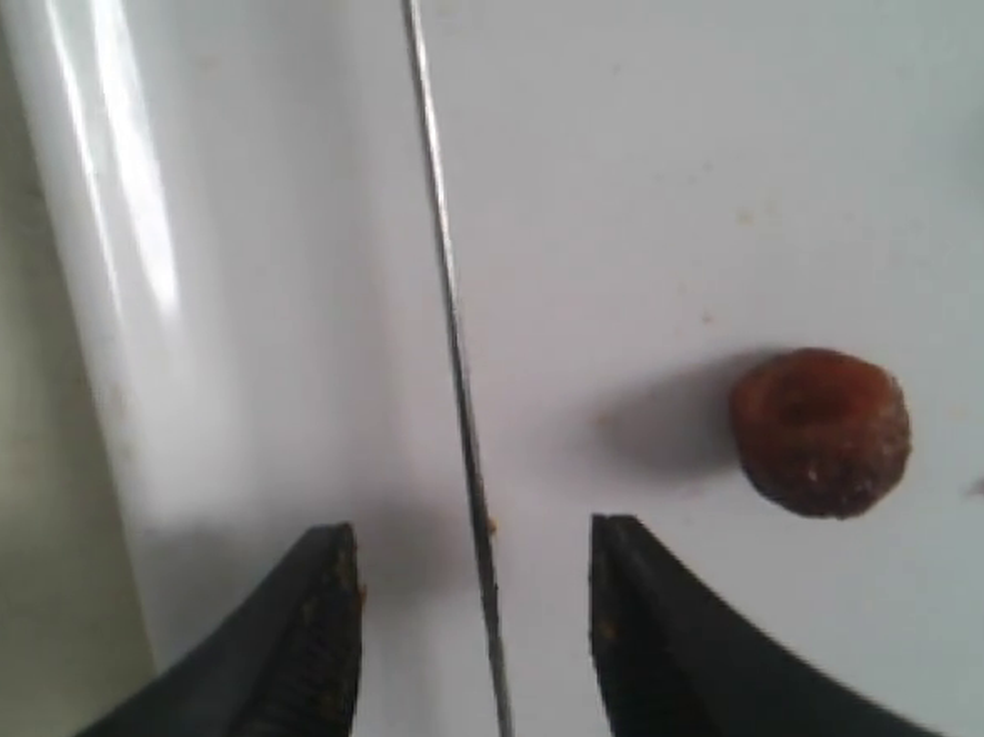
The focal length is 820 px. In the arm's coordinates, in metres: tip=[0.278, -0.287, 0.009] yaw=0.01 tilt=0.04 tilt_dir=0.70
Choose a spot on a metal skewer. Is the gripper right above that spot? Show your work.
Metal skewer: pixel (464, 362)
Spot straight below the gripper: (465, 518)
Error right in the image ≈ -0.001 m
Error up in the image ≈ 0.027 m
Image right, in the arm's axes = (cos(yaw), sin(yaw)) = (cos(0.01), sin(0.01)) = (1.000, 0.010)
Image up, in the arm's axes = (-sin(yaw), cos(yaw)) = (-0.010, 1.000)
Move = error right × image right + error up × image up = -0.001 × (1.000, 0.010) + 0.027 × (-0.010, 1.000) = (-0.001, 0.027) m
New position = tip + move = (0.278, -0.287) + (-0.001, 0.027) = (0.277, -0.260) m
Length of the move = √((-0.001)² + 0.027²) = 0.027 m
Lined up (within 0.02 m)? 0.027 ≥ 0.02, so no
